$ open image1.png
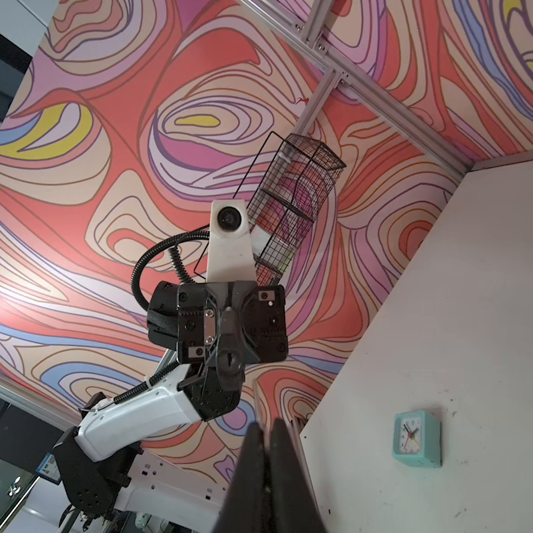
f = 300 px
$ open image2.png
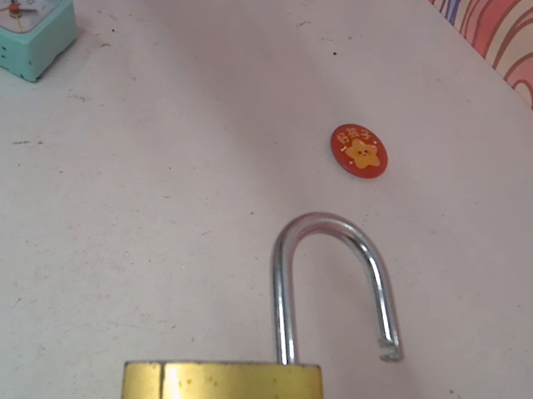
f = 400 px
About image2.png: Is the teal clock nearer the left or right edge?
left

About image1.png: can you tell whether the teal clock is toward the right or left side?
right

